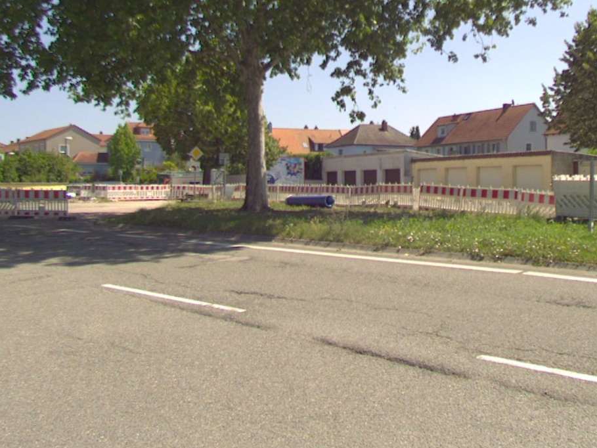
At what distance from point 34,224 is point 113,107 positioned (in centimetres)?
677

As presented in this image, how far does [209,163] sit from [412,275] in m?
50.1

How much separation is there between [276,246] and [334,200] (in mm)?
12365

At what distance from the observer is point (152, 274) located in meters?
10.2

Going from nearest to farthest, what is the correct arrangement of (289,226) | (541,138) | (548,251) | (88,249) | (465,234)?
1. (548,251)
2. (465,234)
3. (88,249)
4. (289,226)
5. (541,138)

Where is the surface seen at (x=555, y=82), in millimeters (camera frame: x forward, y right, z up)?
(23668, 9740, 5157)

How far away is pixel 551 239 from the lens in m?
10.3

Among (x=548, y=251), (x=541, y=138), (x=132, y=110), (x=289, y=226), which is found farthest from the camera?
(x=541, y=138)

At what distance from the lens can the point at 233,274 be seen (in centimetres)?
994

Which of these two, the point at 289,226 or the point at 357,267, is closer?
the point at 357,267

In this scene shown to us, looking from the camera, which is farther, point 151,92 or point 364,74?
point 151,92

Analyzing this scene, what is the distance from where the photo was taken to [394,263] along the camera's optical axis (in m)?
10.2

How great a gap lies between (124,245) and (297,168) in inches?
1651

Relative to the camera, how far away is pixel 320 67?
22.1m

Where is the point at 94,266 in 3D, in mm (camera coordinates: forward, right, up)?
(11592, -3434, -681)

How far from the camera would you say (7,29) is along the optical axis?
2196 cm

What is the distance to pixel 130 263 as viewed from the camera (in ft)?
38.1

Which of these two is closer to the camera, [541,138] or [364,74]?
[364,74]

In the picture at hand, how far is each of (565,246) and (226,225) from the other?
29.3 feet

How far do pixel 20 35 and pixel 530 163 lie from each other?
84.6 ft

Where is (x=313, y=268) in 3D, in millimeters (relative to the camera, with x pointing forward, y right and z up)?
(10177, 253, -670)

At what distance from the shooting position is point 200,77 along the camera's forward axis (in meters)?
26.2

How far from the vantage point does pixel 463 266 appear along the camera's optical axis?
9.85 metres
